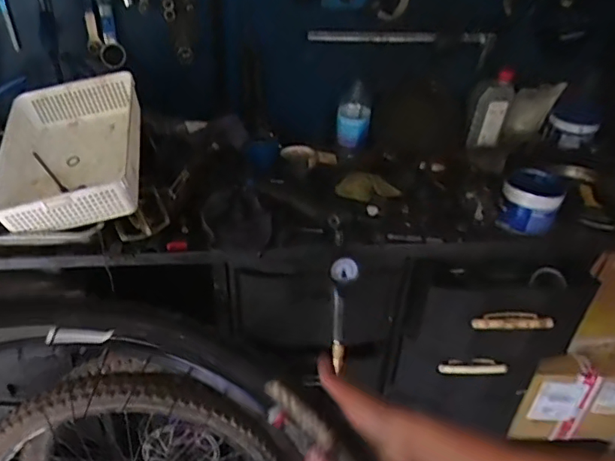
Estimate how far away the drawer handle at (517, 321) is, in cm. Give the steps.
Edge pixels: (470, 321), (554, 321)
Physical span ≈ 15.0 cm
Apparent span = 554 - 470 = 84 px
Focal length ≈ 540 px
Depth = focal length * physical span / apparent span = 540 * 15.0 / 84 = 96.4 cm
